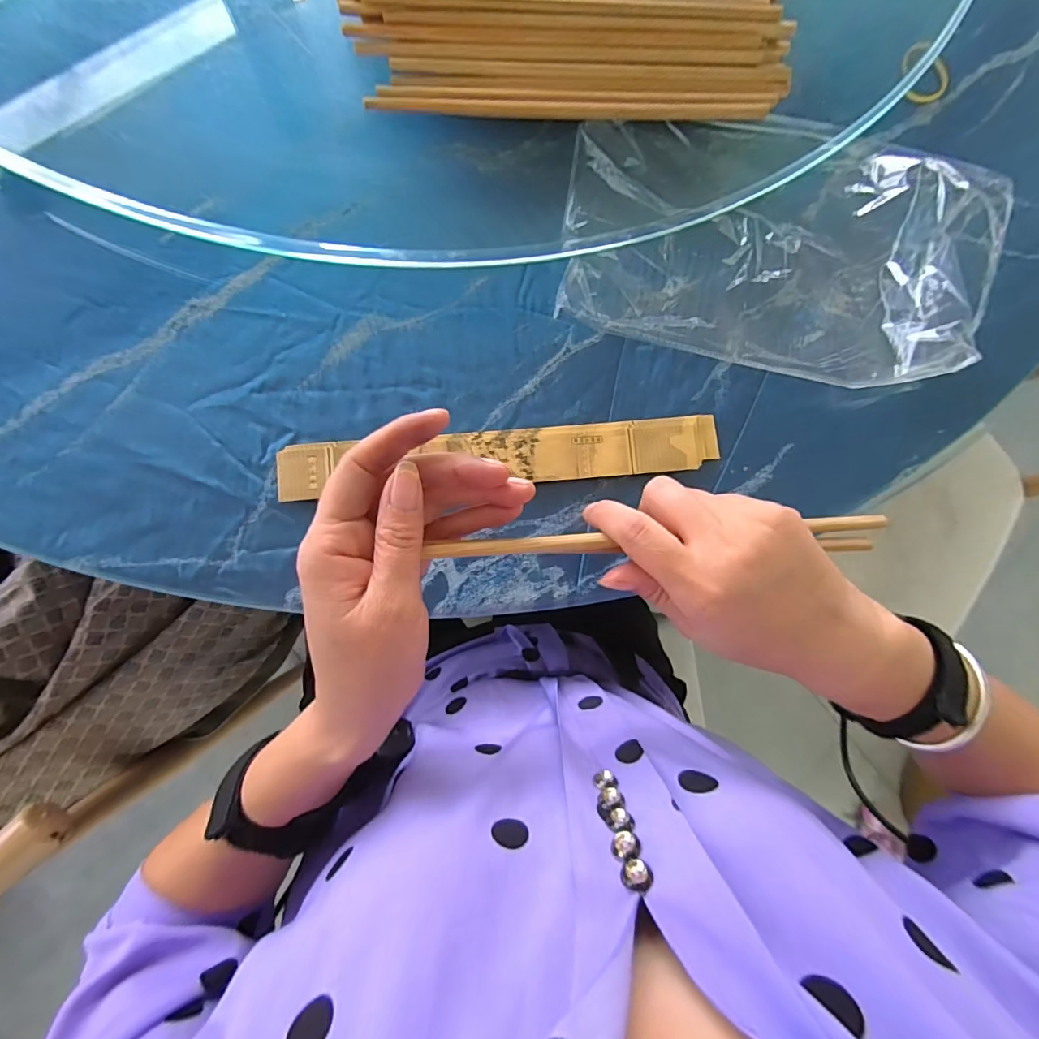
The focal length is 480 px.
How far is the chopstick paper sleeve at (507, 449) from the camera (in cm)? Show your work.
Endpoints: (275, 474), (716, 440)
Physical size ≈ 28.6 cm
Size in the image = √((716 - 275)² + (474 - 440)²) = 442 px
Depth = focal length × physical size / size in the image = 480 × 28.6 / 442 = 31.1 cm
